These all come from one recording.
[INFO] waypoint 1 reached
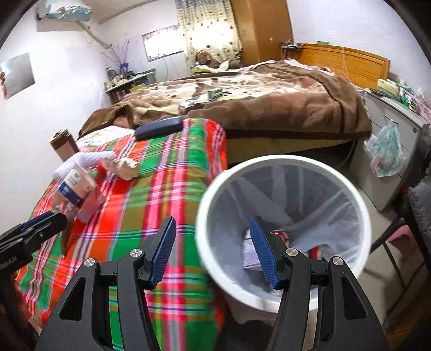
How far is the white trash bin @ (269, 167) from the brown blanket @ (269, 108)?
About 438 mm, straight-line.
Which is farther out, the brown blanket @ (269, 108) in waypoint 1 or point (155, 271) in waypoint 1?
It would be the brown blanket @ (269, 108) in waypoint 1.
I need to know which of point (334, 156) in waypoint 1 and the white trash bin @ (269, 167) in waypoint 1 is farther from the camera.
The farther one is point (334, 156) in waypoint 1.
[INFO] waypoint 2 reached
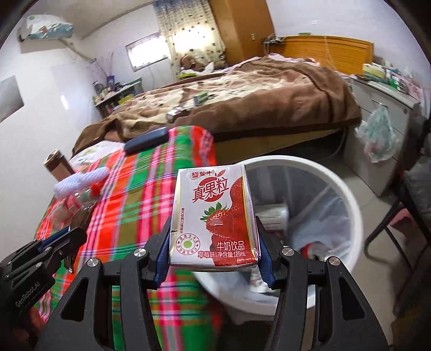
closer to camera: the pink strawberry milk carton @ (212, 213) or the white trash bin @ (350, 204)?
That would be the pink strawberry milk carton.
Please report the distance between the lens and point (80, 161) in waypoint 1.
Roughly 274 mm.
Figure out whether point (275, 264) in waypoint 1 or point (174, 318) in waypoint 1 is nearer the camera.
The nearer one is point (275, 264) in waypoint 1.
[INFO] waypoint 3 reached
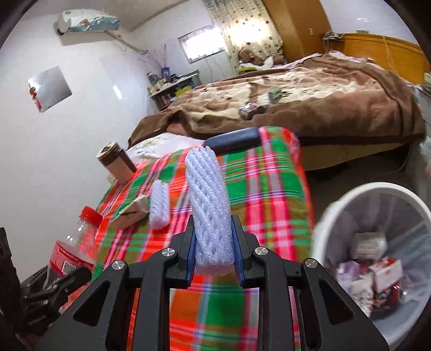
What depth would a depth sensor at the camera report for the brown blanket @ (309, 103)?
I'd say 505 mm.
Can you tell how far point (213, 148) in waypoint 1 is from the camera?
Maybe 445 mm.
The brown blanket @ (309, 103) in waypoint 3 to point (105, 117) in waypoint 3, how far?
roughly 1727 mm
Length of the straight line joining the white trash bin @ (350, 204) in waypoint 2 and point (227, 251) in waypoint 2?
Best guess: 191 mm.
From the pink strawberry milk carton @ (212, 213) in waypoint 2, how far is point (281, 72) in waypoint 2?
I'd say 1190 mm.
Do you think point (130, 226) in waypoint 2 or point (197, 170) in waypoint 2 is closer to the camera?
Point (197, 170) in waypoint 2 sits closer.
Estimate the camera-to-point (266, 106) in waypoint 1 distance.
Somewhere near 596 mm.
